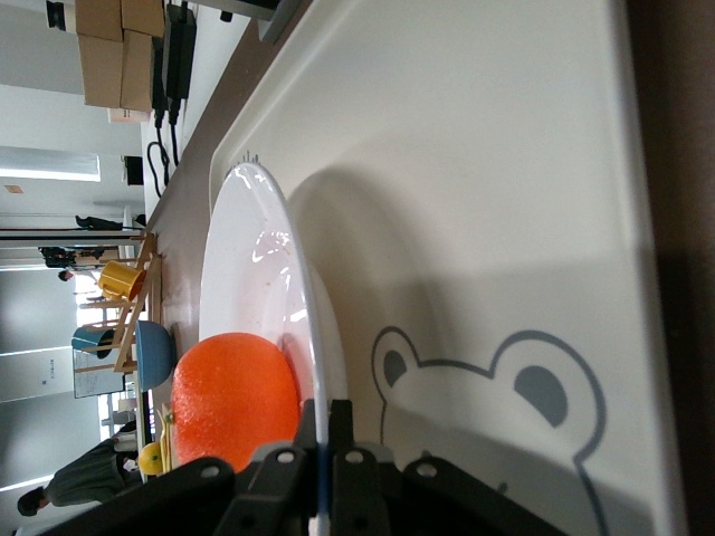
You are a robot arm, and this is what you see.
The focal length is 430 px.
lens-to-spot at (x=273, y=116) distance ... 29.3cm
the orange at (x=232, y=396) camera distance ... 20.3cm
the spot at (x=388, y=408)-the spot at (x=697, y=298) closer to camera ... The spot at (x=697, y=298)
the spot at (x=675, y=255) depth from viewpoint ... 9.3cm
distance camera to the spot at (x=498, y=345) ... 13.3cm
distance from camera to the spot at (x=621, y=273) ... 10.1cm
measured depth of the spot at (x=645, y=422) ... 9.7cm
